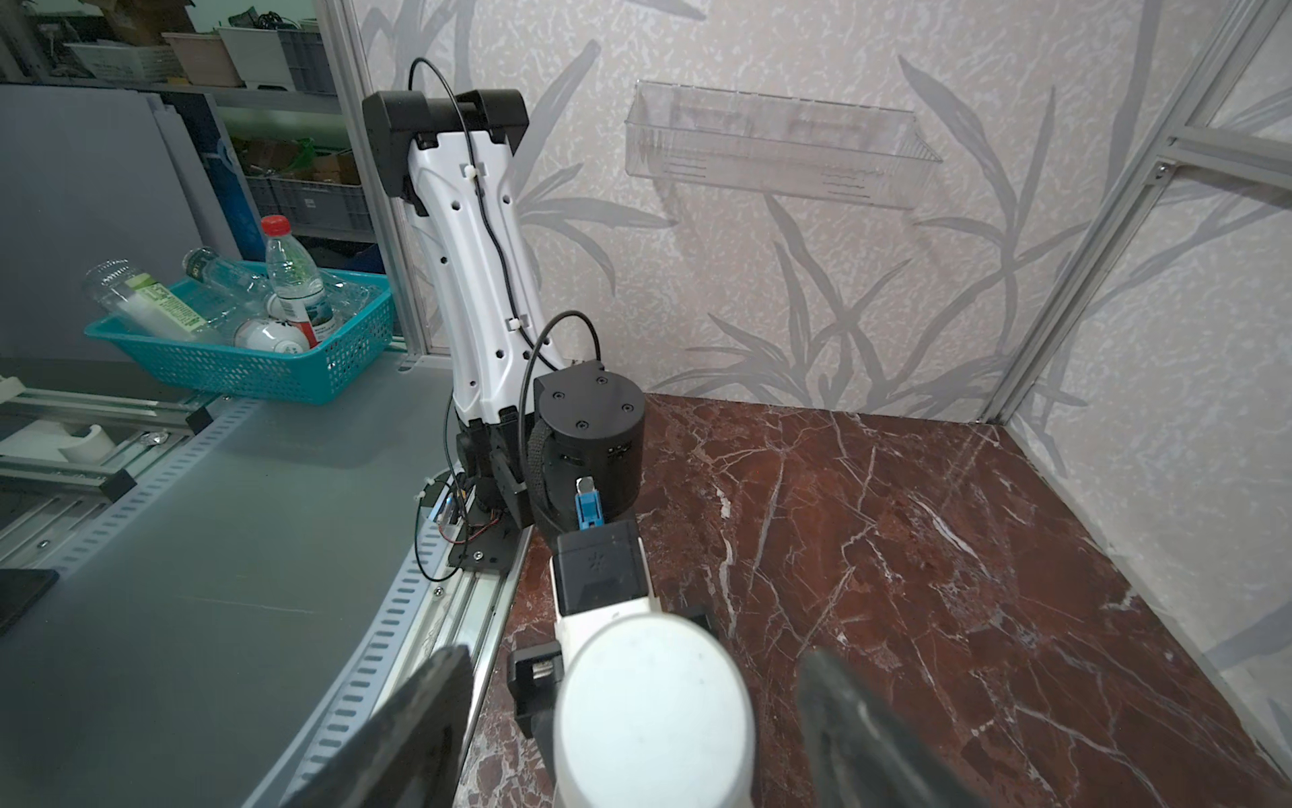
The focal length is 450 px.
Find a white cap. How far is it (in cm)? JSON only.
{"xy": [653, 733], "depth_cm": 8.5}
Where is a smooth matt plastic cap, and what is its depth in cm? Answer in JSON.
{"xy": [276, 225], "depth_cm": 64.2}
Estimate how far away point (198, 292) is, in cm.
75.4
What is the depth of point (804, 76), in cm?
56.3
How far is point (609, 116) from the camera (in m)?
0.61
